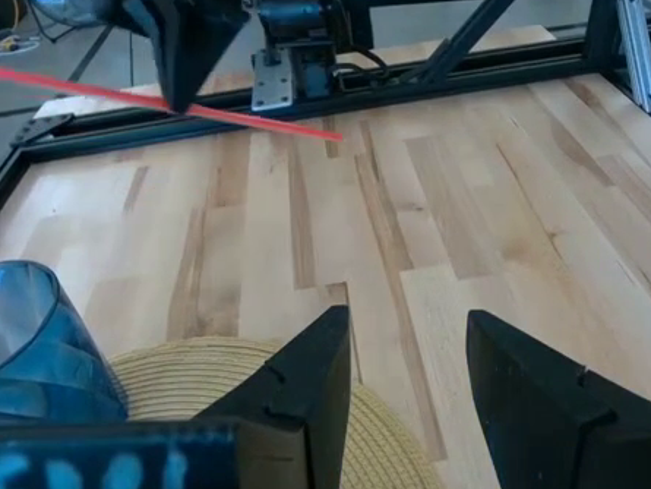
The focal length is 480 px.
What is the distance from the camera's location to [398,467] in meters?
0.275

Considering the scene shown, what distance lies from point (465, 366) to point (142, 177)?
414 millimetres

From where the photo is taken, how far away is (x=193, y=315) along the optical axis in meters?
0.392

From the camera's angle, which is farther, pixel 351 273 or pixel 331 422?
pixel 351 273

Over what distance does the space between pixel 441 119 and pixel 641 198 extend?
0.767 feet

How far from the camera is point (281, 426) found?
57 millimetres

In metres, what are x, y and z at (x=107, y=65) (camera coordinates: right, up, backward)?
(-1.278, 1.058, -2.911)

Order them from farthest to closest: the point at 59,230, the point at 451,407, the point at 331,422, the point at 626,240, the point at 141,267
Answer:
the point at 59,230, the point at 141,267, the point at 626,240, the point at 451,407, the point at 331,422

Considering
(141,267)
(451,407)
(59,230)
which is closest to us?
(451,407)

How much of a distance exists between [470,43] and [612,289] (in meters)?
0.346

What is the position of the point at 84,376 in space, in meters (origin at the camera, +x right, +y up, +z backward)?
(-0.138, -0.076, -0.284)

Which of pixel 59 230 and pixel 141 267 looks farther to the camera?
pixel 59 230

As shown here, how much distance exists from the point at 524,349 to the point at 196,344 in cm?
31.9

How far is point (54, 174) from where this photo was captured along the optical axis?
587 millimetres

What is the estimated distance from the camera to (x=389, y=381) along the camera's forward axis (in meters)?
0.319

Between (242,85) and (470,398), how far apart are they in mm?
543

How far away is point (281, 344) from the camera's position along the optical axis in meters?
0.356

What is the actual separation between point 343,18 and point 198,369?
426 millimetres

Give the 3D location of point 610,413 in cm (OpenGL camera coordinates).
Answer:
(3.7, -2.2, -5.8)

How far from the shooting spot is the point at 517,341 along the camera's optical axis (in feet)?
0.275

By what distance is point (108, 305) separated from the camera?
41.6cm

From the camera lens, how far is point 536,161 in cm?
46.5

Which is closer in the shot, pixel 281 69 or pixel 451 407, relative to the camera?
pixel 451 407
